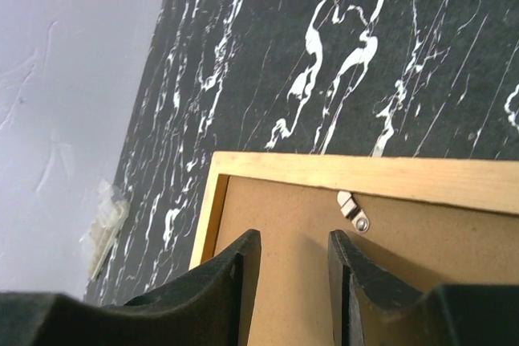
Depth-wise, along the approach, the small metal clip lies in front of the fingers by 9 mm.
In this image, the small metal clip sits on the gripper's right.
